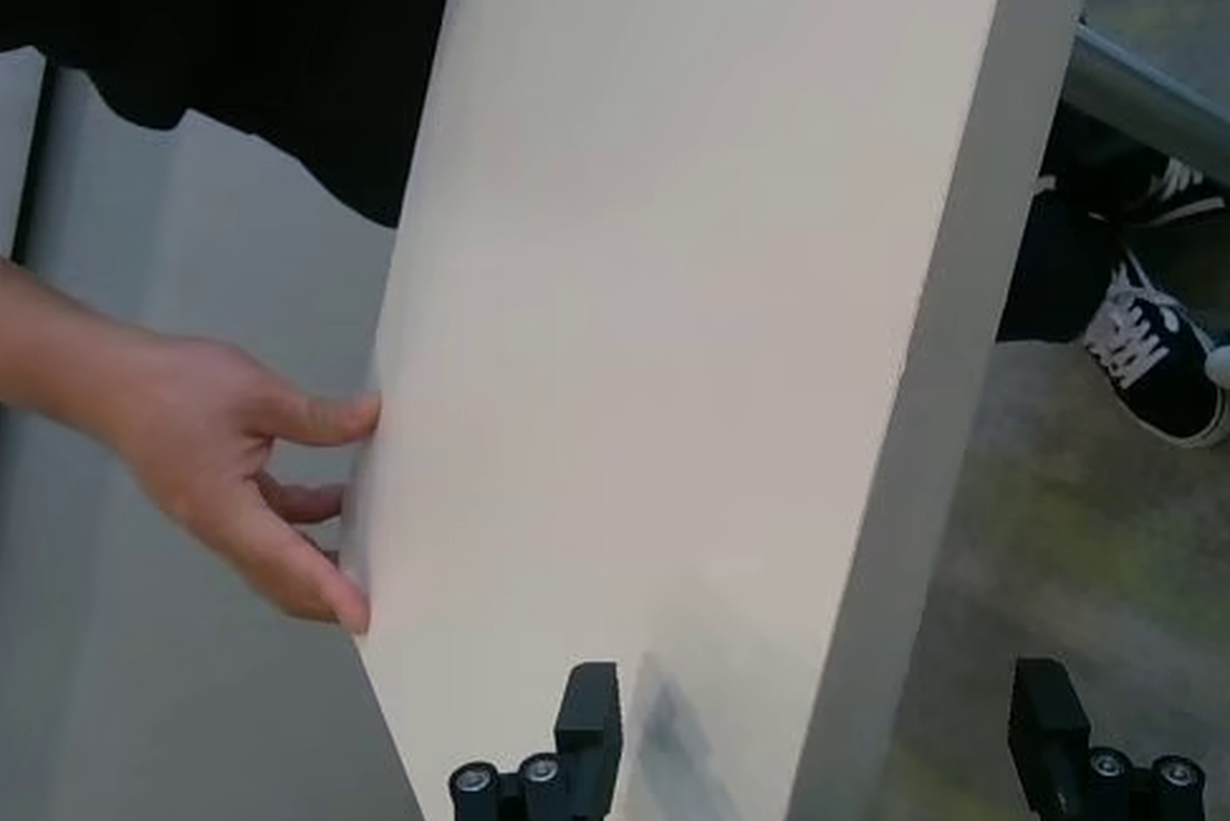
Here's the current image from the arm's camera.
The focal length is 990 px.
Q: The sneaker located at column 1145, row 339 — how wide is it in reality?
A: I'd estimate 98 millimeters.
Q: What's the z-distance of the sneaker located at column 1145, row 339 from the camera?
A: Depth: 950 millimeters.
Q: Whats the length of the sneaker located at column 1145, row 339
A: Roughly 174 millimeters.
